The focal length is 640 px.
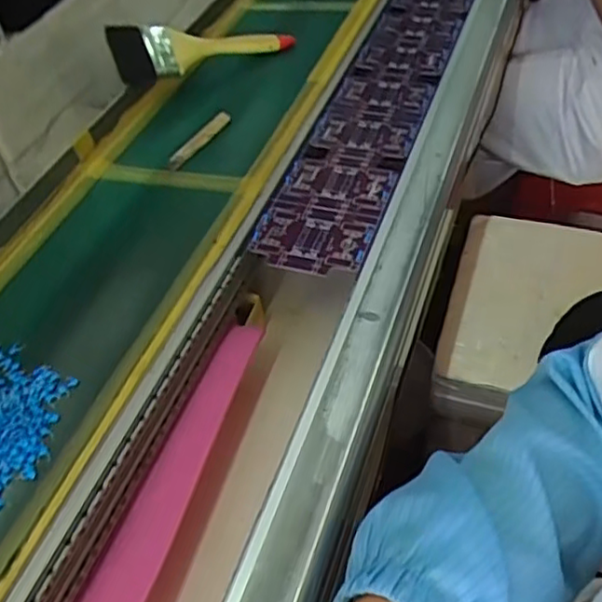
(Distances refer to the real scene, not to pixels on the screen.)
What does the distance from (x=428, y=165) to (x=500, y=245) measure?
0.27m

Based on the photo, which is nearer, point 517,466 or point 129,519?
point 517,466

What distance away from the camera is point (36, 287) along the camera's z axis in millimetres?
779

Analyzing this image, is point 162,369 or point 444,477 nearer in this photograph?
point 444,477

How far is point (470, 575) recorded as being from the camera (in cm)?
28.5

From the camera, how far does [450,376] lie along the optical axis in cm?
74.2

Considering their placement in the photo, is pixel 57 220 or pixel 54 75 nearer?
pixel 57 220

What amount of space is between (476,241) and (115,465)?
59.4cm

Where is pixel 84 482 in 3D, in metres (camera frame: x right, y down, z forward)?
(-0.149, 0.125, 0.441)

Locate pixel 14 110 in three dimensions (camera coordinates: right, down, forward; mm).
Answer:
(-374, -249, 835)

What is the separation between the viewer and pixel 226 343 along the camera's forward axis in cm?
58.8

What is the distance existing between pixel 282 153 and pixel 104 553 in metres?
0.44

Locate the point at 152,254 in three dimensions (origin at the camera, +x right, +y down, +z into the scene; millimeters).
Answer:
(-178, -55, 764)

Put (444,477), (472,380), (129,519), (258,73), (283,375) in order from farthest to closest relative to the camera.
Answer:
(258,73)
(472,380)
(283,375)
(129,519)
(444,477)

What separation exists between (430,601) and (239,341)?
340mm

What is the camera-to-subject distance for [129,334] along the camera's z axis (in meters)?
0.82

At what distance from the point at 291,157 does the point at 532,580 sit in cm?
50.9

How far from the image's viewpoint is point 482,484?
0.33m

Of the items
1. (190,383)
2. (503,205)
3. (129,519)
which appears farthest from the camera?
(503,205)

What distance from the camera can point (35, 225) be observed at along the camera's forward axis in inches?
25.34

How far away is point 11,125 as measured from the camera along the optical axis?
32.69 inches

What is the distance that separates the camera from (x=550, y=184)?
1.17m

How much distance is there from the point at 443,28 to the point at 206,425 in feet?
2.56
